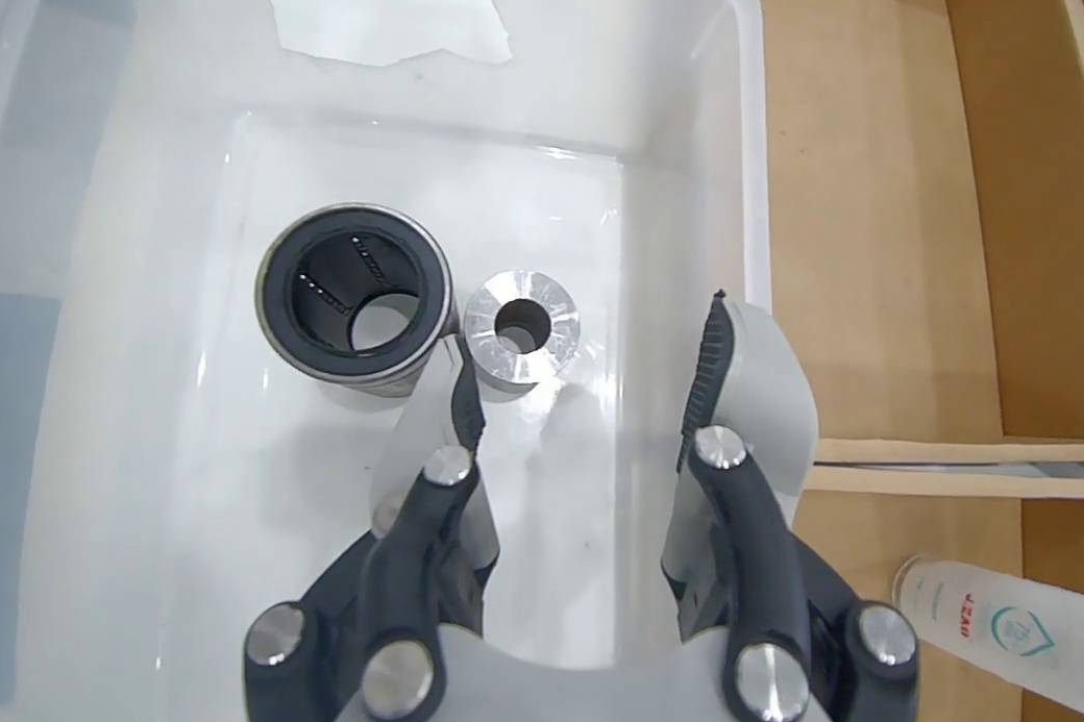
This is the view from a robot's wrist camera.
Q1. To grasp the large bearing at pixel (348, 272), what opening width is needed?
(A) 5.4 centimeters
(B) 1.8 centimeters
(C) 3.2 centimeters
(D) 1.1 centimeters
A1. A

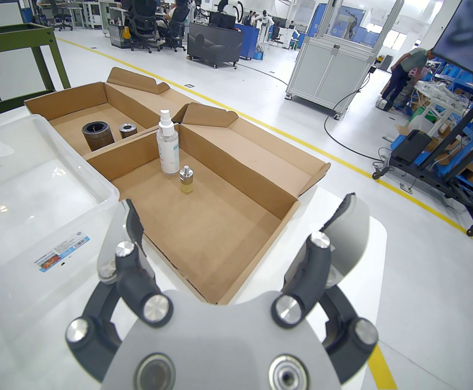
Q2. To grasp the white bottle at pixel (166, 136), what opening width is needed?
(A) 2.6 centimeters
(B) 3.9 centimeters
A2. B

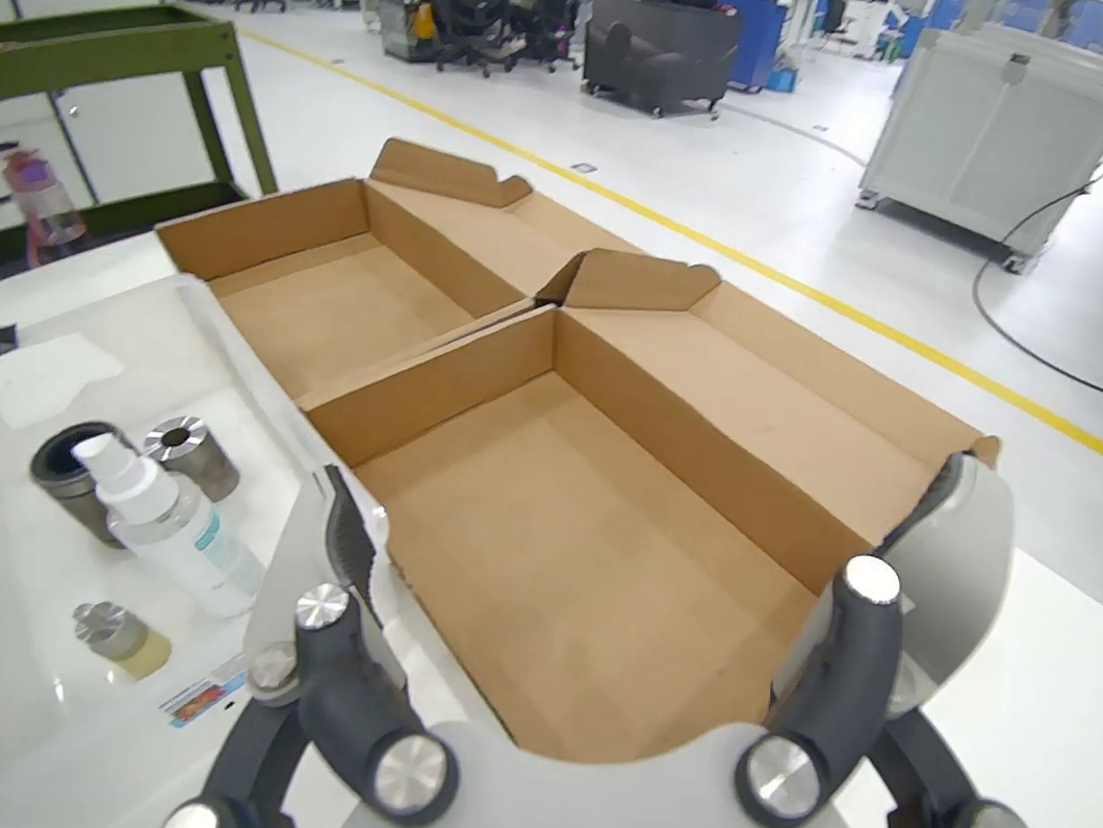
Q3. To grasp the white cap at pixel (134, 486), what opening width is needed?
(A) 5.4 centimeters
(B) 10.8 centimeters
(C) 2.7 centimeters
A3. C

